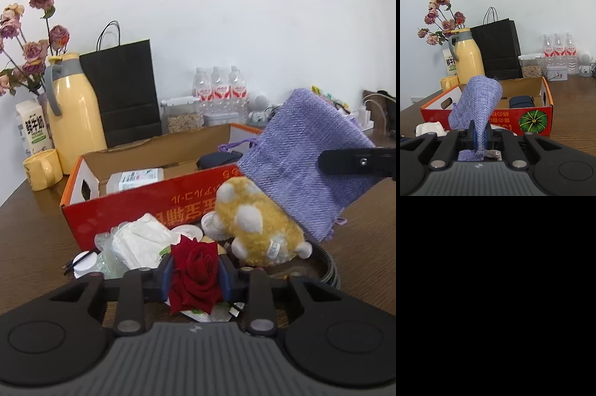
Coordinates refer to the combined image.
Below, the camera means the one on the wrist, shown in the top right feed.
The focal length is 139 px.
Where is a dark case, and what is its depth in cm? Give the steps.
Location: (521, 101)
Endpoints: (509, 102), (534, 101)
Span in pixels = √((534 − 509)² + (102 − 101)²) = 25 px
True span ≈ 7.2 cm
Distance from the camera = focal length × true span ÷ span in pixels = 139 × 7.2 ÷ 25 = 40.0 cm
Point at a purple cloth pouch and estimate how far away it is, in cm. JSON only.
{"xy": [477, 105], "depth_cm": 12.7}
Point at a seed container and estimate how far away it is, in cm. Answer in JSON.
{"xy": [531, 66], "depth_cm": 62.3}
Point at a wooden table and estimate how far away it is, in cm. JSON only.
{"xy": [591, 114], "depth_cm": 26.9}
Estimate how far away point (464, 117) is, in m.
0.136
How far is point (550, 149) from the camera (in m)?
0.070
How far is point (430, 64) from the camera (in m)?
1.127
